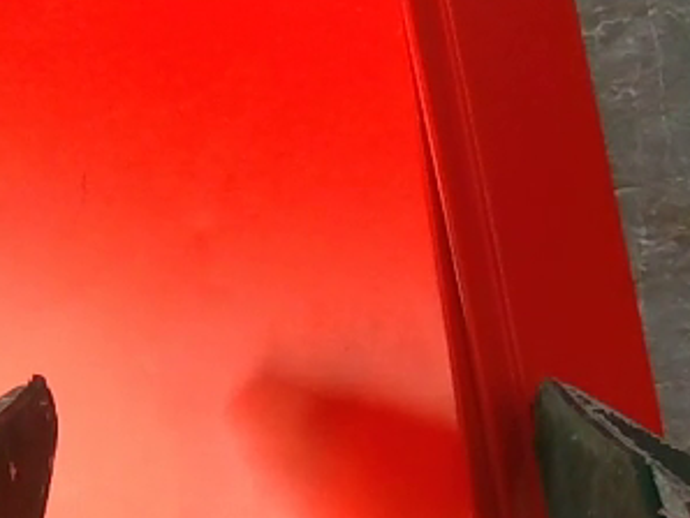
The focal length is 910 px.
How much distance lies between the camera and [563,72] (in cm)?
19.2

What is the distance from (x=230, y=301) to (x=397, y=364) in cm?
3.5

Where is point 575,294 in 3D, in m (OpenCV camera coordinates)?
(0.044, 0.007, 0.174)

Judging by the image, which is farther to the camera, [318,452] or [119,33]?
[119,33]

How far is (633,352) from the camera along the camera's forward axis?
0.623 ft

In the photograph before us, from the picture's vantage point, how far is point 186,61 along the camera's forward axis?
0.554ft

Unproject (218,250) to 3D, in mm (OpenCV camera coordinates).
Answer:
(-23, -1, 165)

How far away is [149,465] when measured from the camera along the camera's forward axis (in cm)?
17.3

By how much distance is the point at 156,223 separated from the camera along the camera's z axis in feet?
0.565

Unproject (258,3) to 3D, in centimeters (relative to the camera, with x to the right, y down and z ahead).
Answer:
(-1.6, -4.6, 16.2)

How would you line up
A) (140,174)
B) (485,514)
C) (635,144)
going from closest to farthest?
(485,514)
(140,174)
(635,144)

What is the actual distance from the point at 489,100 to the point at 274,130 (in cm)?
3.8

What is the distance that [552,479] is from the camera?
5.51 inches

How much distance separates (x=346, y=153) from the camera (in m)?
0.154

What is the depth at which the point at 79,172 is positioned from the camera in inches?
7.15

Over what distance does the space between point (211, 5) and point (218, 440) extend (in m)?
0.080

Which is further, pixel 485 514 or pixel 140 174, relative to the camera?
pixel 140 174

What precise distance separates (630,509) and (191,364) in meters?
0.088

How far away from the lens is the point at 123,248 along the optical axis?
17.6 cm

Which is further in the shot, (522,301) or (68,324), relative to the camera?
(68,324)

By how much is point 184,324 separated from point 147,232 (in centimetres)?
2.0

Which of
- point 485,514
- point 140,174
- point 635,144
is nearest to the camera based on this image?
point 485,514

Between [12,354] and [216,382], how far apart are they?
55 millimetres
